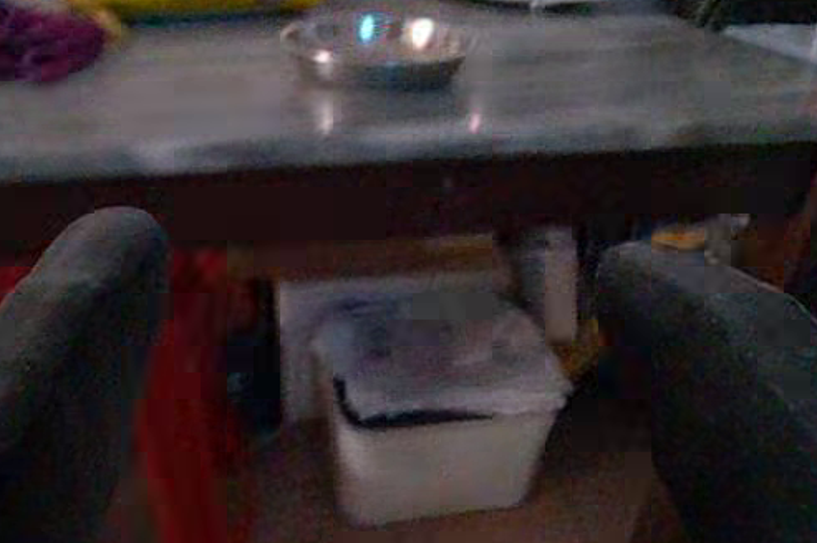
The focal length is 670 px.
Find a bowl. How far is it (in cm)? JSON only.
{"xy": [401, 40], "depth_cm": 56.3}
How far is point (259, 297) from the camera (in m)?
1.070
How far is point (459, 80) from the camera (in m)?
0.523
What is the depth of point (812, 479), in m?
0.059
